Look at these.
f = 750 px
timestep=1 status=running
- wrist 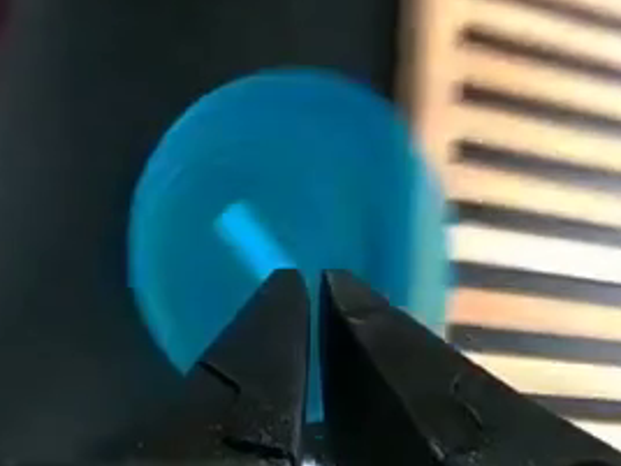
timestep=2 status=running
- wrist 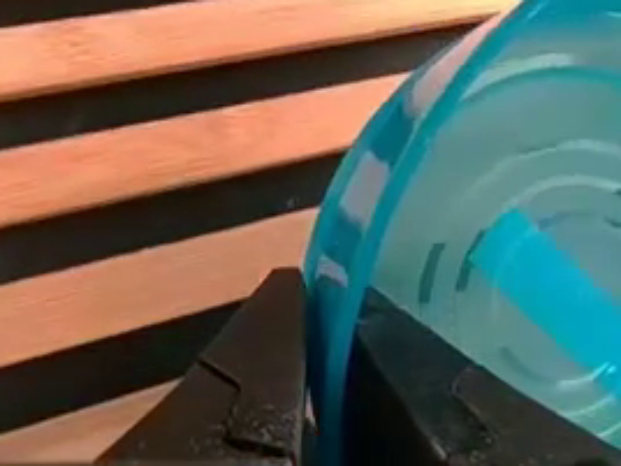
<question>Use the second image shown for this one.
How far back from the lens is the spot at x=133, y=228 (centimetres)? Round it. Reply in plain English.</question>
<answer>14 centimeters.</answer>
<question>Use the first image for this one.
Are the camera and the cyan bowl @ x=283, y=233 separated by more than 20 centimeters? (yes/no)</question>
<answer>yes</answer>
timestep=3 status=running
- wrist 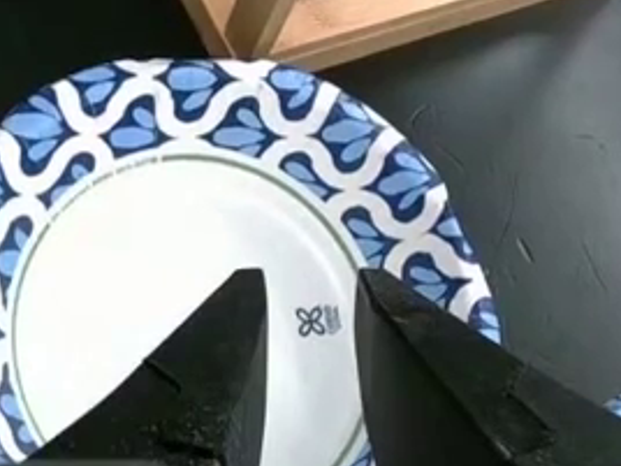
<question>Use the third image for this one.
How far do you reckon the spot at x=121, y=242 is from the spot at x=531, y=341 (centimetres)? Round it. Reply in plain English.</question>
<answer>Just about 16 centimeters.</answer>
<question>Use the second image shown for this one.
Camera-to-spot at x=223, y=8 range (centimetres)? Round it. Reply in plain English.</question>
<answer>Roughly 16 centimeters.</answer>
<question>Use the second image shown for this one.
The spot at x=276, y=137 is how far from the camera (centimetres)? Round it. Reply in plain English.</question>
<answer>Roughly 16 centimeters.</answer>
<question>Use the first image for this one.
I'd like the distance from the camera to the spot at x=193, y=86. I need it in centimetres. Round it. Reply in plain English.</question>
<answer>Looks like 29 centimeters.</answer>
